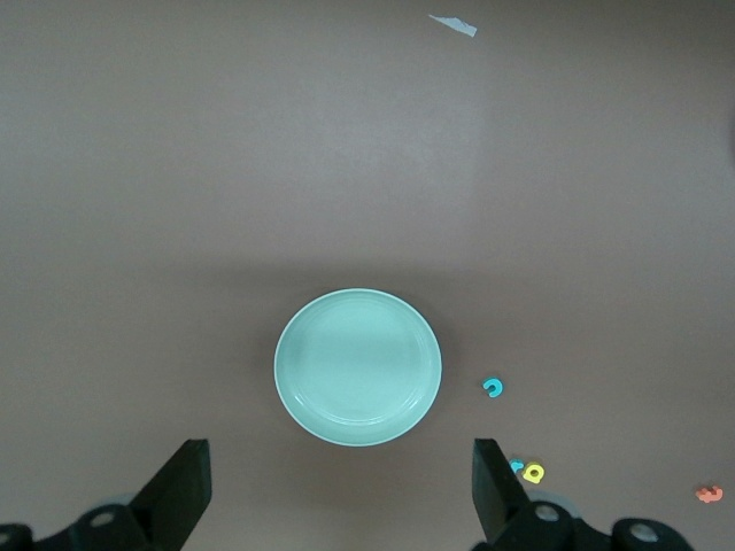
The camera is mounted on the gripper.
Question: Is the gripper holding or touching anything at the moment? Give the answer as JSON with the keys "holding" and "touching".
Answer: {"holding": null, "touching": "nothing clearly visible besides possibly the surface"}

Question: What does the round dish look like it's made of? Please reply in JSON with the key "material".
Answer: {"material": "plastic"}

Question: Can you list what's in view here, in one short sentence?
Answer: I can see a light teal plate, a few small colourful pieces, a pale scrap of tape or paper, and two dark gripper fingers on a plain grey-brown surface.

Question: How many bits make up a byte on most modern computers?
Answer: Eight bits

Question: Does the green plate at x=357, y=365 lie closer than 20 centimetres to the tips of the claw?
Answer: no

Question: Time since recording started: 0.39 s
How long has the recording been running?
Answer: 0.39 seconds

